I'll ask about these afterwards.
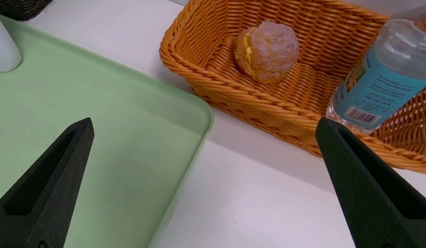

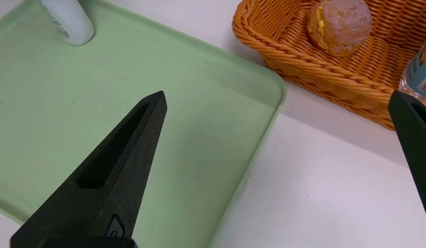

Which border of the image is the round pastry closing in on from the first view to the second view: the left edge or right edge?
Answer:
right edge
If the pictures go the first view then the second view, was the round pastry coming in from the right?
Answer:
no
